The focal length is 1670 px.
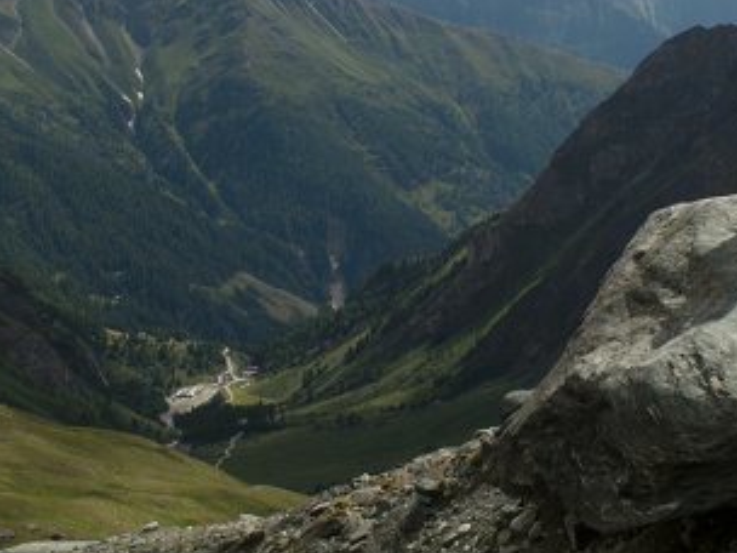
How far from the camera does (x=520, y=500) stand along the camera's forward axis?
28898 millimetres

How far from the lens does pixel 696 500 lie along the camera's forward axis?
2353 centimetres

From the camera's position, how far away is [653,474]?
2342 cm

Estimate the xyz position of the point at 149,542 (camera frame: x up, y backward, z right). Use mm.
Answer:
(-6914, -43975, -5665)

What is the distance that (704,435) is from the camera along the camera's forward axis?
74.8 feet

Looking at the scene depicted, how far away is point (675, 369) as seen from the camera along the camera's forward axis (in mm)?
23307

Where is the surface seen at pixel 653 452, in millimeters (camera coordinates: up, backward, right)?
(-2459, -23277, 4011)

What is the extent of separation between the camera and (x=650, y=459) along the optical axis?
23.3 meters

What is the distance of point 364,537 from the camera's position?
3312 centimetres

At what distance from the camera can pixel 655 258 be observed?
26600mm

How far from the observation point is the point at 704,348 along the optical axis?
23455 mm
